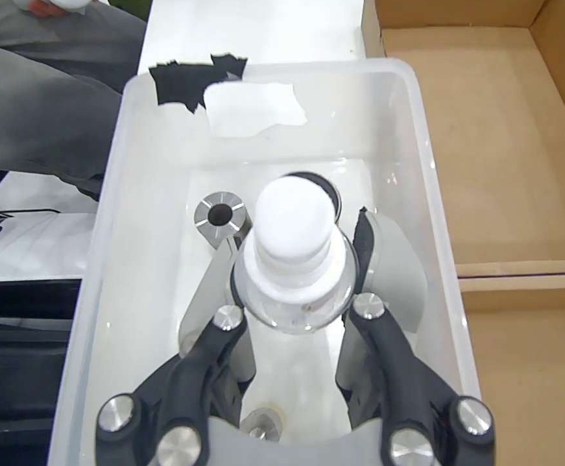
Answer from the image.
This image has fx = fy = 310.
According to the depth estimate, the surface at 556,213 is 24.8 centimetres from the camera.
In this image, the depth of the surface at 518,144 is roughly 27.7 centimetres.
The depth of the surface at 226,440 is 6.0 centimetres.
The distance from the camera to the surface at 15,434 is 50.8 centimetres.
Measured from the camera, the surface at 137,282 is 22.1 centimetres away.
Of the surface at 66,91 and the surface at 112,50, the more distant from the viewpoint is the surface at 112,50.
